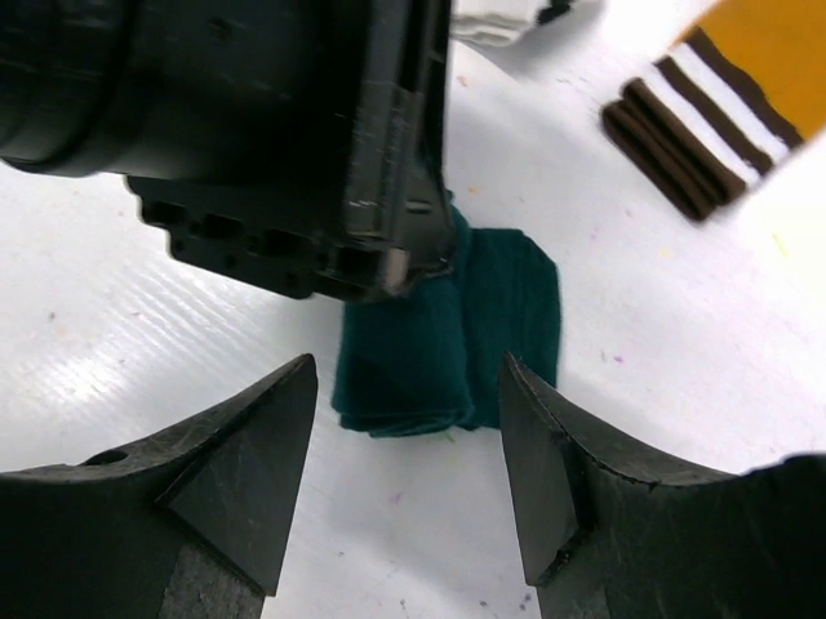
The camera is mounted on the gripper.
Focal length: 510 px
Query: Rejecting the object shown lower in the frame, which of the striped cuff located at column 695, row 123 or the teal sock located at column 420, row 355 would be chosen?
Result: the striped cuff
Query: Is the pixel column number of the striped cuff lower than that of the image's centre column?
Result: no
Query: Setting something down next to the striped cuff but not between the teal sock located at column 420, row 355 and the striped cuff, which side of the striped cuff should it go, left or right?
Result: right
